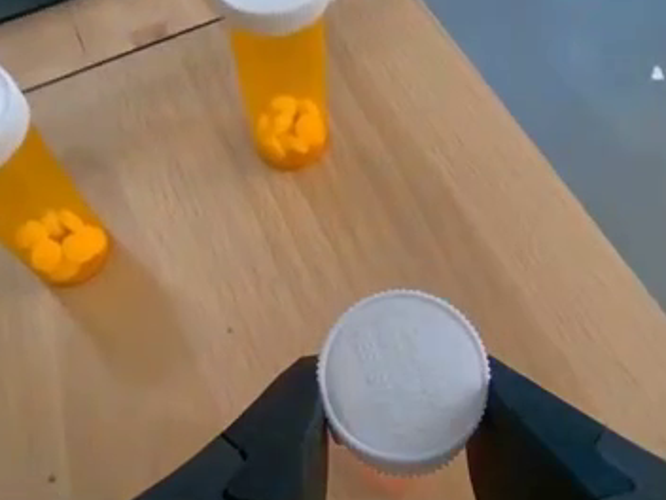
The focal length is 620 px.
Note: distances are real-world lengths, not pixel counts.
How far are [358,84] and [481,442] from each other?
0.131m

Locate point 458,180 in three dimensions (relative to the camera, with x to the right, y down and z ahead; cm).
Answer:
(3.6, -2.0, 17.6)

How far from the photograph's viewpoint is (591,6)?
1566mm

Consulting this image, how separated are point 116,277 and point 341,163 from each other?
70 mm

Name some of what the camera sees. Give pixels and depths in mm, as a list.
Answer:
- pink bottle [403, 389]: 87 mm

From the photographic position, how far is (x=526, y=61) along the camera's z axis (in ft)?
4.898

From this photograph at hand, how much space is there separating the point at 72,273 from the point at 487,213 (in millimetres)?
113

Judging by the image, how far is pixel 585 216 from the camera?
0.171 metres

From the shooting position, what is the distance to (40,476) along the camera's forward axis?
0.144m

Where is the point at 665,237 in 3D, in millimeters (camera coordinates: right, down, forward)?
(697, -25, 1272)

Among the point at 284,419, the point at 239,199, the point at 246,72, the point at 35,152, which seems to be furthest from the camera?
the point at 239,199

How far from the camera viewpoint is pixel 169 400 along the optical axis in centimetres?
15.0

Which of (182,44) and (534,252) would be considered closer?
(534,252)

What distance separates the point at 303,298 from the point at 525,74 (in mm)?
1461

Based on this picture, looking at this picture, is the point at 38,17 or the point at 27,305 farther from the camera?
the point at 38,17

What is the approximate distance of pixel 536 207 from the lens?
0.172 meters

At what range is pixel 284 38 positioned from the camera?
13.8 cm

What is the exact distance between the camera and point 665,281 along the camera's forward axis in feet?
4.033
